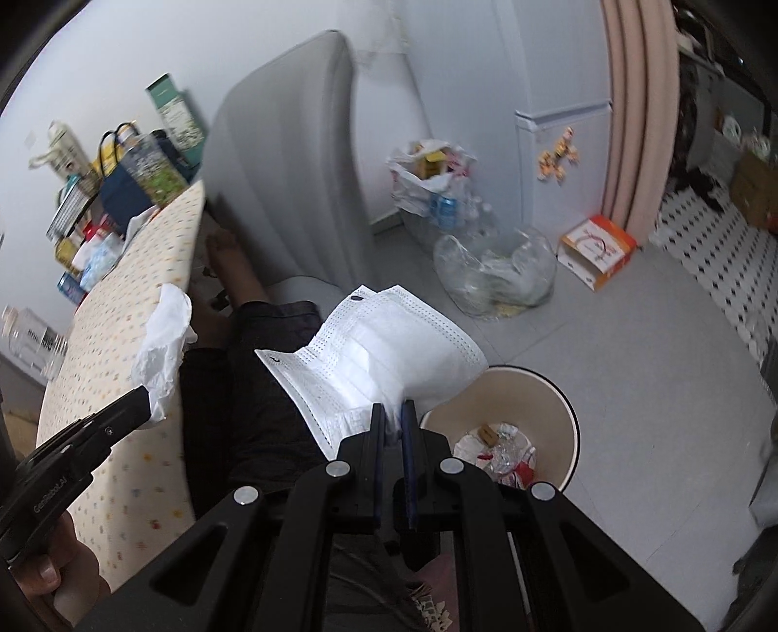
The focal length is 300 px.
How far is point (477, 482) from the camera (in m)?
0.070
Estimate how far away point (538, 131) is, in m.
0.552
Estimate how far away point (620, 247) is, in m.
0.798
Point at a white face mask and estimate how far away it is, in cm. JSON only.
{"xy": [384, 347], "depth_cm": 13.3}
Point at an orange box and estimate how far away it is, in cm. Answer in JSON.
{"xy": [595, 249], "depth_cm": 82.7}
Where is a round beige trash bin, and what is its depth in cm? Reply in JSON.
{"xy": [514, 395], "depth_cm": 48.5}
